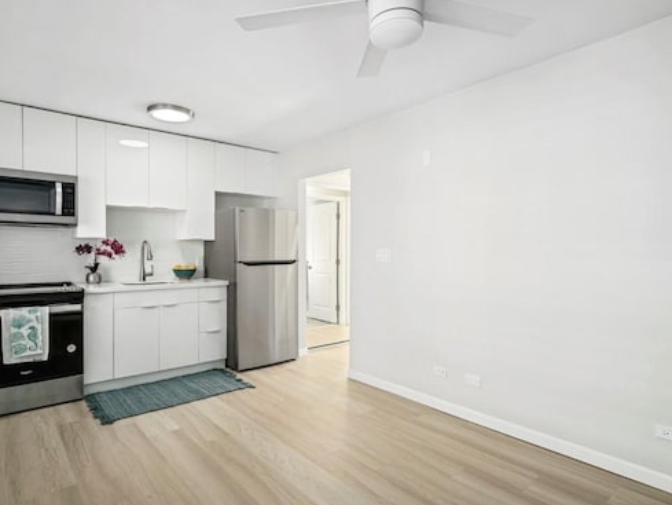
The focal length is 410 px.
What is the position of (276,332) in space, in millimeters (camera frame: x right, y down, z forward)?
(-649, 866, 4496)

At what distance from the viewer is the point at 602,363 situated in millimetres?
2457

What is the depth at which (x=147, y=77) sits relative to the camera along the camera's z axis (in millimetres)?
2813

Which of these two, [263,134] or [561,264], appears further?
[263,134]

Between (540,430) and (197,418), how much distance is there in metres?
2.37

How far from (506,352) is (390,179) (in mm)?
1685

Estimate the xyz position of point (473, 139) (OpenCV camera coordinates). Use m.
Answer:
(1.01, -0.83, 3.07)

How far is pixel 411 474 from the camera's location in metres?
2.35

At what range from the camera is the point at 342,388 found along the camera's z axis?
3.76m

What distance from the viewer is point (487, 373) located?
300 cm

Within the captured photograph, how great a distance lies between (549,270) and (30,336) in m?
3.74

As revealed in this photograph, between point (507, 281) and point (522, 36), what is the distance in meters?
1.52

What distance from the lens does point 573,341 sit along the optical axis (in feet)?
8.43

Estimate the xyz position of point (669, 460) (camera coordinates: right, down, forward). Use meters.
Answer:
(1.74, 1.08, 2.23)

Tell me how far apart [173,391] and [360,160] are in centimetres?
271

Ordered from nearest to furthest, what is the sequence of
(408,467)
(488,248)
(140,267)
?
(408,467) → (488,248) → (140,267)

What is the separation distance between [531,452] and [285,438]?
1.56 metres

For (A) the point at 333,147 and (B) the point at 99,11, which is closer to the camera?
(B) the point at 99,11

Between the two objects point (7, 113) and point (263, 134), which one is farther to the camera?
point (263, 134)

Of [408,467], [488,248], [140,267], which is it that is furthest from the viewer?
[140,267]

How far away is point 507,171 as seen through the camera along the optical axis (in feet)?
9.44

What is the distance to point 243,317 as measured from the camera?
4263 mm

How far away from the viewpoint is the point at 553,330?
2.66 m
